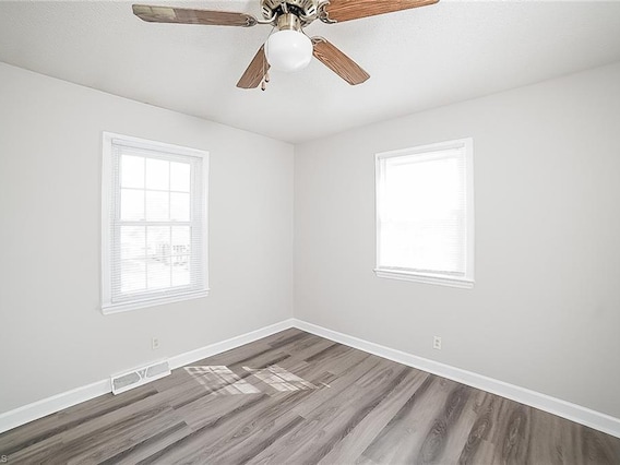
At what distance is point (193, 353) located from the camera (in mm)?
3152

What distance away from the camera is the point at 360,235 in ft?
11.5

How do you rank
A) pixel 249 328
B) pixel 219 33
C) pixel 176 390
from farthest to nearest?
pixel 249 328 → pixel 176 390 → pixel 219 33

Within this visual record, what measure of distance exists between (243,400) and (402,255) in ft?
6.78

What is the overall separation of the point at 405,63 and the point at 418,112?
0.99 m

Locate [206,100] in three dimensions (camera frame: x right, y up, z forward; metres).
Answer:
(-0.96, 1.23, 2.75)

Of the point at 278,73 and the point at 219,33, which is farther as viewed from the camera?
the point at 278,73

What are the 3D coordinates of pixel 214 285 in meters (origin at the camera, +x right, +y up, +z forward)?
(-1.09, -0.60, 3.37)

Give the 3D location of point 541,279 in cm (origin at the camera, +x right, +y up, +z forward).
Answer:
(185, -38, 236)

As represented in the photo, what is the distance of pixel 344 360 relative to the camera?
3.20 metres

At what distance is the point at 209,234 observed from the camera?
10.9ft

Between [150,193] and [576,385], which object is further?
[150,193]

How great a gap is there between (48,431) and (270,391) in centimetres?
159

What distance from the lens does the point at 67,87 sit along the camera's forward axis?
238 cm

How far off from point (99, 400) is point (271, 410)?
1.45 metres

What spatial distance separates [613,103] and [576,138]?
0.92 ft

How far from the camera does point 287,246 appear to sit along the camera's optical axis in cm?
421

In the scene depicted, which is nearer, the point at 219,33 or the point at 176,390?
the point at 219,33

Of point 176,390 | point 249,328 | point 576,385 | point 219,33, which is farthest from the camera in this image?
point 249,328

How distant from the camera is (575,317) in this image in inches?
87.6

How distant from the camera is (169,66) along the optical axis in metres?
2.16

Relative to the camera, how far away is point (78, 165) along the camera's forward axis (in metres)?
2.44

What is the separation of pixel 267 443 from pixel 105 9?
2806 mm
